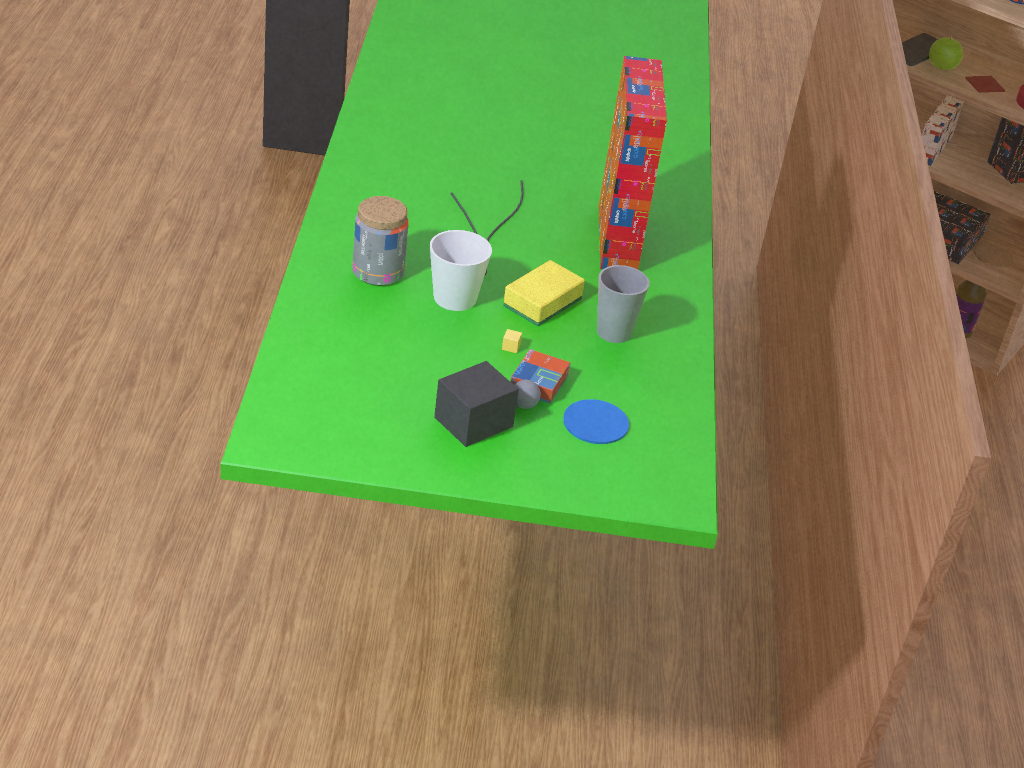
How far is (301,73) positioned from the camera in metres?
4.166

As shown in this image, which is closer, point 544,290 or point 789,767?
point 544,290

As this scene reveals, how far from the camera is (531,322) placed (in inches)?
96.36

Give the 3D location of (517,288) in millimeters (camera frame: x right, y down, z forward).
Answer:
(8, -140, 2450)

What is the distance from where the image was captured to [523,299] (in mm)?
2438

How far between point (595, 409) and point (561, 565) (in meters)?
0.989

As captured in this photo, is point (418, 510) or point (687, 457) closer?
point (687, 457)

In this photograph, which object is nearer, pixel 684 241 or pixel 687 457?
pixel 687 457

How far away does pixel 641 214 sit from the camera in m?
2.514

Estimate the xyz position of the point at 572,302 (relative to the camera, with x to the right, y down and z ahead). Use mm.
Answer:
(90, -121, 2492)

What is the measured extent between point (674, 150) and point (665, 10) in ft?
1.780

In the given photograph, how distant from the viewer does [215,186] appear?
4.141 m

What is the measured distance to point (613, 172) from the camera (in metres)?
2.527

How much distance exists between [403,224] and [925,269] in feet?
2.469

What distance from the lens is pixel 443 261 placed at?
2389 mm

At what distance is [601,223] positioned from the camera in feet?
8.647

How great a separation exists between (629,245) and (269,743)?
3.428 ft
